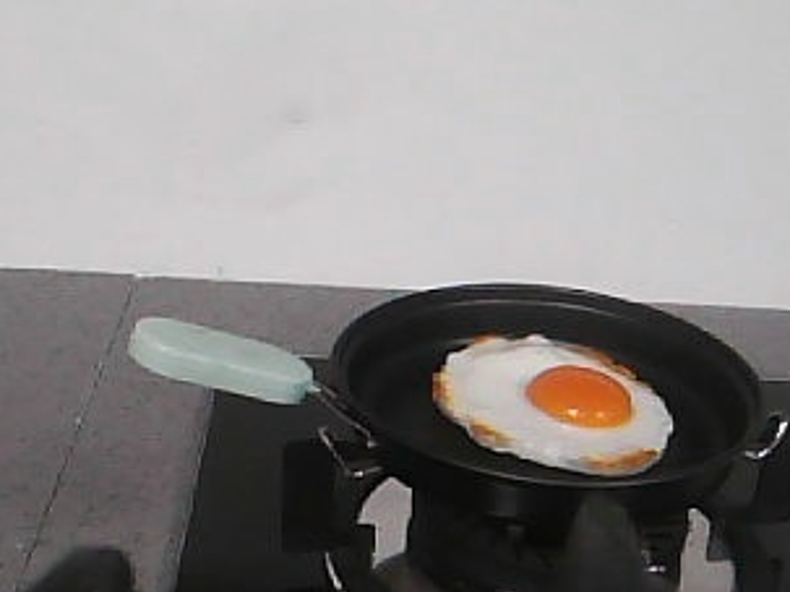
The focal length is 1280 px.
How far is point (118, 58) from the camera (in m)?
0.696
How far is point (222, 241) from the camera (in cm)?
75.1
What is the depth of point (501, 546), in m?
0.471
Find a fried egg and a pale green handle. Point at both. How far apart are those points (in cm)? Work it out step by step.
Fried egg: at (541, 400), depth ≈ 48.5 cm
Pale green handle: at (181, 353), depth ≈ 42.6 cm
Offset in the image plane ≈ 12.9 cm
Depth offset = 48.5 - 42.6 = 5.9 cm
Total distance = sqrt(offset in the image plane^2 + depth offset^2) = sqrt(12.9^2 + 5.9^2) = 14.2 cm
